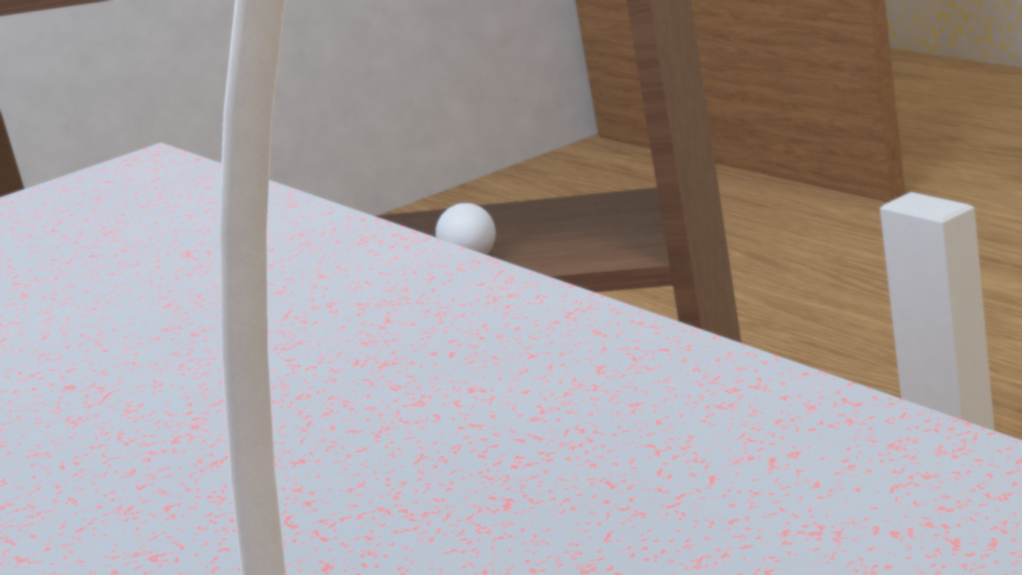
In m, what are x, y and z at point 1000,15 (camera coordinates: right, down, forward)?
(1.017, -0.565, 3.588)

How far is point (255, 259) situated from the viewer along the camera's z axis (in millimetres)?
296

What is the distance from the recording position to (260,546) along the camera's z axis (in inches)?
12.29

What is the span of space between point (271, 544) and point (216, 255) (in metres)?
0.58

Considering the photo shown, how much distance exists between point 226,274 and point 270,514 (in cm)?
4.6

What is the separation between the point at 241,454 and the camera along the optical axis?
12.07 inches

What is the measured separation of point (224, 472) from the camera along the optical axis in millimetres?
647

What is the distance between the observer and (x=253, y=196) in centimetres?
29.3

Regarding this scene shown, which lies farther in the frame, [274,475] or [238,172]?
[274,475]

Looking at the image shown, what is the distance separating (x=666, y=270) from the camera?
134.8 cm

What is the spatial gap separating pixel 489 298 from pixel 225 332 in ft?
1.51

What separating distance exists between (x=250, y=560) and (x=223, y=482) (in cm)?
33.2

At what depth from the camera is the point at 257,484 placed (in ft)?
1.01

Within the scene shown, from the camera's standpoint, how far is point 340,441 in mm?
653

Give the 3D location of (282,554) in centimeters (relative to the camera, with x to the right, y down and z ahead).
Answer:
(-4.2, 4.9, 31.6)

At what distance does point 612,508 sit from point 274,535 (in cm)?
26.8

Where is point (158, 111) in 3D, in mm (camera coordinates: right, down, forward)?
(-648, -324, 3178)

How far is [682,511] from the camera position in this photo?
0.56m

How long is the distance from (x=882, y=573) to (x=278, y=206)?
51.4cm
